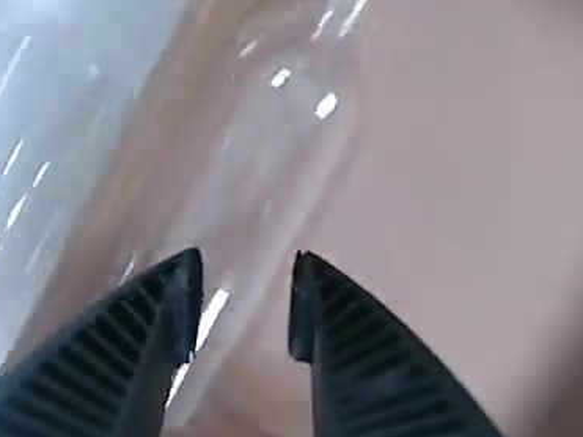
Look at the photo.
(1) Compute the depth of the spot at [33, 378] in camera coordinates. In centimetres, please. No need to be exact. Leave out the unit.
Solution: 10
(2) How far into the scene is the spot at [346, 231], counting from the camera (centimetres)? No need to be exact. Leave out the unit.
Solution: 19
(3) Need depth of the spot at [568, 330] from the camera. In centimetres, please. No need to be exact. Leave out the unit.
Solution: 20
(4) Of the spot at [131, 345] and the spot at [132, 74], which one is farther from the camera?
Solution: spot at [132, 74]
